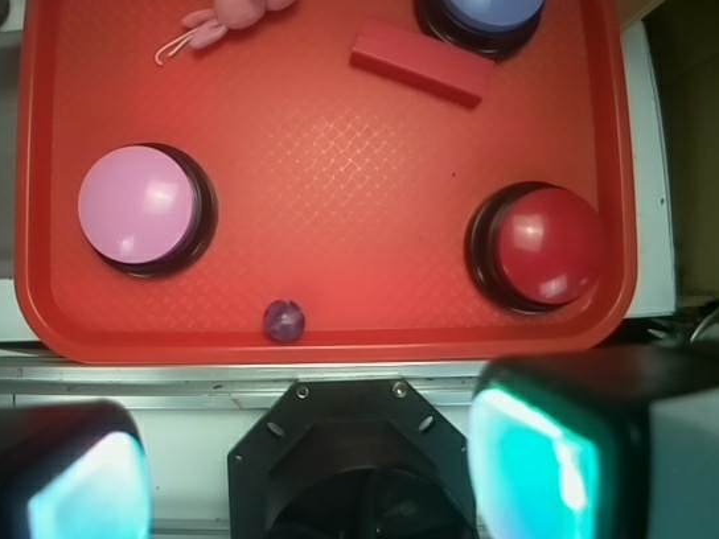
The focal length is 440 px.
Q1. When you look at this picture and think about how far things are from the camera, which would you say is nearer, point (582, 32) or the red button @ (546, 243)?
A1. The red button @ (546, 243)

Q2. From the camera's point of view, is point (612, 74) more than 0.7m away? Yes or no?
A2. No

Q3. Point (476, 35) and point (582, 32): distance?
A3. 0.09m

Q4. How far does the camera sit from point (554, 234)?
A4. 0.27m

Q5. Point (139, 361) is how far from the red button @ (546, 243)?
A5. 0.26m

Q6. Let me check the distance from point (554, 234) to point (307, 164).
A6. 0.16m

